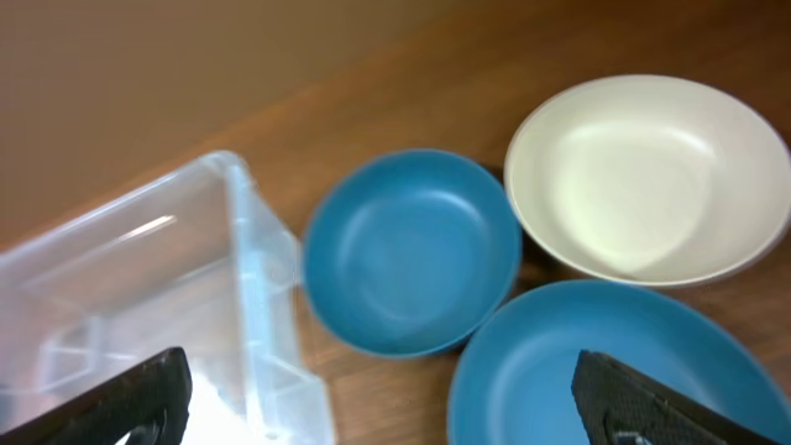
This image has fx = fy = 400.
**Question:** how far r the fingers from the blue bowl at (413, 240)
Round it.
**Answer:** My estimate: 12 inches.

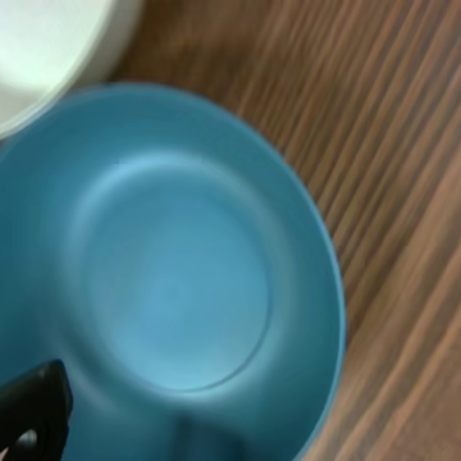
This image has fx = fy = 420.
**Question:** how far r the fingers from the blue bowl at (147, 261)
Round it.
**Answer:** My estimate: 6 inches.

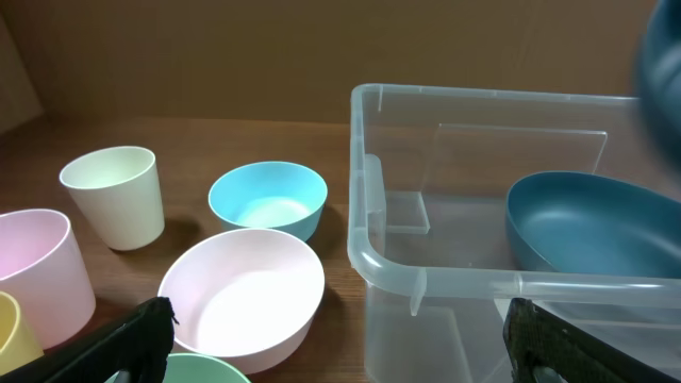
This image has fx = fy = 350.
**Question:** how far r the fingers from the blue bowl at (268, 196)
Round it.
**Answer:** My estimate: 13 inches.

